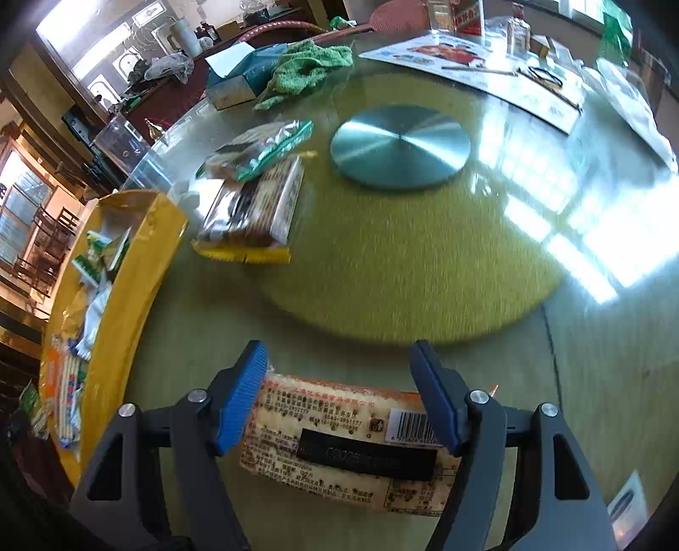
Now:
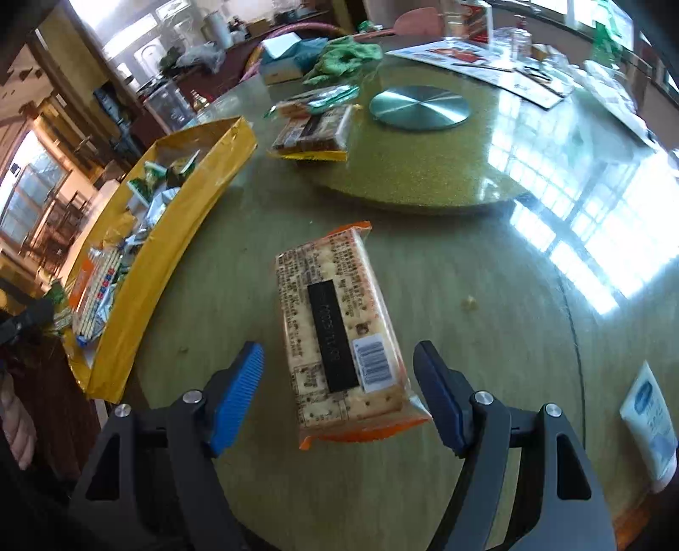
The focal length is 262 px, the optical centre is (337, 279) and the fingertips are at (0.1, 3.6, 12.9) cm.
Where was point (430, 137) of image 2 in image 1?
[413, 202]
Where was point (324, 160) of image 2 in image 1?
[259, 262]
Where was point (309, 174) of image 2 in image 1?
[249, 268]
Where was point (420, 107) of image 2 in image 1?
[400, 146]
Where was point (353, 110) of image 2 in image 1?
[303, 164]
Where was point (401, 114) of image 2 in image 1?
[373, 160]
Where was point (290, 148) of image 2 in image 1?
[216, 242]
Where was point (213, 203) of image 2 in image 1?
[149, 306]
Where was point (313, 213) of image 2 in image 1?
[258, 326]
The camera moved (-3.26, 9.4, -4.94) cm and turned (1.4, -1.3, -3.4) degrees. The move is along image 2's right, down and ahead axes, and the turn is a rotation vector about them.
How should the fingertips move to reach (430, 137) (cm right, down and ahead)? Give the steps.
Same point in image 1: (413, 202)
Lens distortion: too large to triangulate
Depth ~ 21.6 cm
Right of the camera ~ 9.1 cm
Down from the camera ~ -13.9 cm
From the fingertips = (right, down, depth) - fingertips = (9.1, -13.9, 21.6) - (0.1, 3.6, 12.9) = (9.0, -17.5, 8.7) cm
Between the fingers? no
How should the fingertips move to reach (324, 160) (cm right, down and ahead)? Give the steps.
Same point in image 1: (259, 262)
Lens distortion: too large to triangulate
Depth ~ 23.4 cm
Right of the camera ~ -1.3 cm
Down from the camera ~ -11.5 cm
From the fingertips = (right, down, depth) - fingertips = (-1.3, -11.5, 23.4) - (0.1, 3.6, 12.9) = (-1.4, -15.1, 10.5) cm
Between the fingers? no
